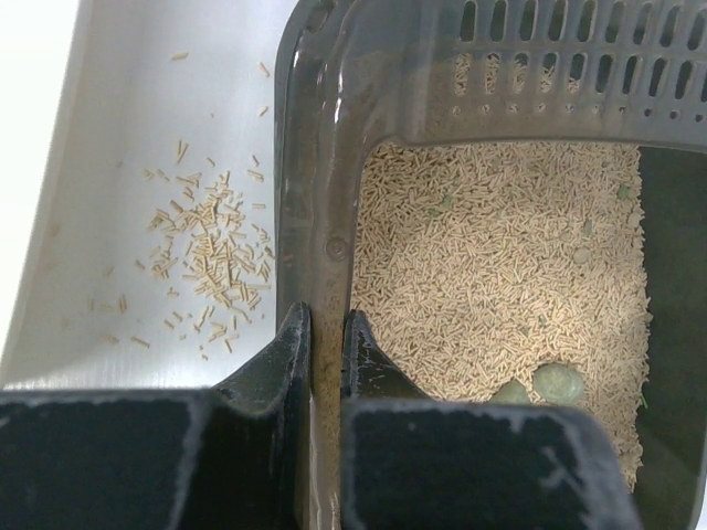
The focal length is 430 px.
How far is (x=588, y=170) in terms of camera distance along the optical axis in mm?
256

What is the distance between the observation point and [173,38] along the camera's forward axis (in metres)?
0.203

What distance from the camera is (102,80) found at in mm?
196

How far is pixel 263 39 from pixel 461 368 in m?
0.206

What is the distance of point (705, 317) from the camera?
0.254 m

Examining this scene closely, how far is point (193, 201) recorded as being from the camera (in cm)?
21.5

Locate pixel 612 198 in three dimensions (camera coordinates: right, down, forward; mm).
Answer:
(161, -43, 265)

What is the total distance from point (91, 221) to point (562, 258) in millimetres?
254

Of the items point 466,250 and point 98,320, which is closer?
point 98,320

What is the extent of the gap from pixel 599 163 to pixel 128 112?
0.261 metres

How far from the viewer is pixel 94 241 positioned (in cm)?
20.4

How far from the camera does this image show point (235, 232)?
22.3 cm

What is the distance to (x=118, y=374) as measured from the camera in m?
0.215

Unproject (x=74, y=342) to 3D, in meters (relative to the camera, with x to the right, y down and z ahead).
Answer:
(-0.134, 0.036, 0.207)

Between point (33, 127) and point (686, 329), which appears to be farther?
point (686, 329)

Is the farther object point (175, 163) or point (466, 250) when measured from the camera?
point (466, 250)

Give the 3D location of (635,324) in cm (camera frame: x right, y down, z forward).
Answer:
(18.2, 3.6, 27.5)

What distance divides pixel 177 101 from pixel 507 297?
207mm

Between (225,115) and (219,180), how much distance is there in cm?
3.2

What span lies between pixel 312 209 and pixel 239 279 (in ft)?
0.342

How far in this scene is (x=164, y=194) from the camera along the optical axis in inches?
8.30
